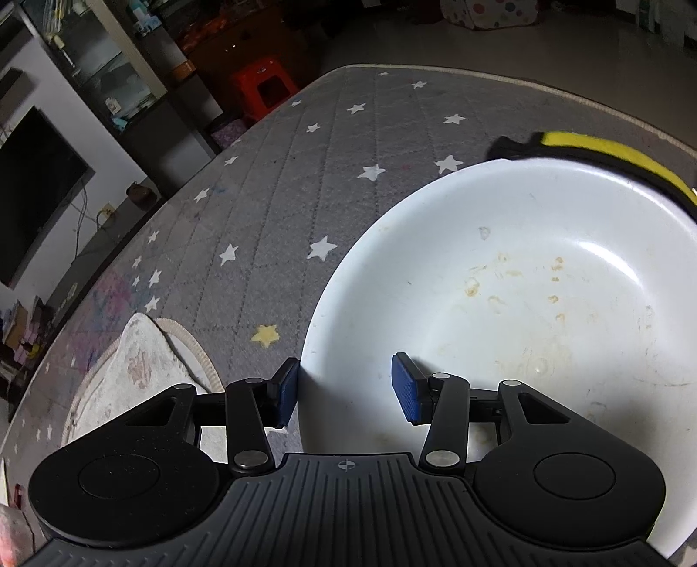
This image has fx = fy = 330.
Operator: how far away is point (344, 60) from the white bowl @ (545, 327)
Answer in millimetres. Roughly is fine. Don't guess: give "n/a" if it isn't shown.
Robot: 3054 mm
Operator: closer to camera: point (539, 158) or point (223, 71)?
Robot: Point (539, 158)
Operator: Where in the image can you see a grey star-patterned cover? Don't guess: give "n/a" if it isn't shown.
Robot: (305, 196)
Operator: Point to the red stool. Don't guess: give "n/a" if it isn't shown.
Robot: (266, 87)
